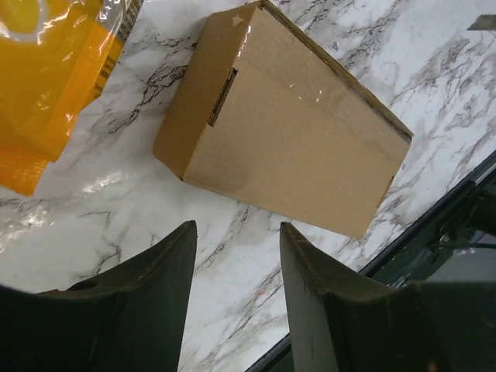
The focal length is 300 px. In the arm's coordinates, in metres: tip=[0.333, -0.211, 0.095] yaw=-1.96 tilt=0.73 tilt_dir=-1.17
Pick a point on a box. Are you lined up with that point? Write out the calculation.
Box: at (271, 128)
Spot straight below the gripper: (180, 181)
Gap right in the image ≈ 0.037 m
Gap up in the image ≈ 0.041 m
Image right, in the arm's axes = (cos(yaw), sin(yaw)) = (cos(-1.96), sin(-1.96)) = (-0.379, -0.925)
Image up, in the arm's axes = (-sin(yaw), cos(yaw)) = (0.925, -0.379)
Move = gap right × image right + gap up × image up = 0.037 × (-0.379, -0.925) + 0.041 × (0.925, -0.379) = (0.024, -0.050) m
Goal = tip + move = (0.333, -0.211) + (0.024, -0.050) = (0.357, -0.261) m
Distance to move = √(0.024² + (-0.050)²) = 0.055 m
Lined up (within 0.02 m)? 0.055 ≥ 0.02, so no
